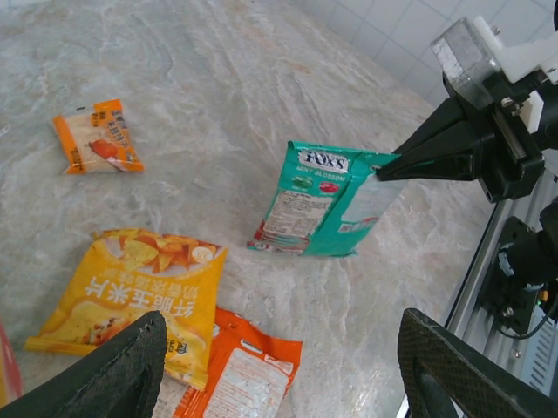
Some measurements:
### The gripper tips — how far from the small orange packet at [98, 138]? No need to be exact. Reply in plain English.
Approximately 360 millimetres.

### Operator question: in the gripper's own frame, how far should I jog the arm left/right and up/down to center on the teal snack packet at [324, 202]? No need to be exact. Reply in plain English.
The sideways and vertical offset from the gripper's axis to the teal snack packet at [324, 202] is 39 millimetres right and 59 millimetres down.

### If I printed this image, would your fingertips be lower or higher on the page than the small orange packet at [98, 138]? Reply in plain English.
In the image, the fingertips appear lower than the small orange packet at [98, 138].

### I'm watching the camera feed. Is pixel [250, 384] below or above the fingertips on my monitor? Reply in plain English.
In the picture, pixel [250, 384] is below the fingertips.

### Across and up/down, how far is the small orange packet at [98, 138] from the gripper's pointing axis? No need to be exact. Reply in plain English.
It's 200 millimetres left and 28 millimetres down in the gripper's frame.

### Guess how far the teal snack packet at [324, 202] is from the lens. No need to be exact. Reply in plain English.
Its depth is about 300 millimetres.

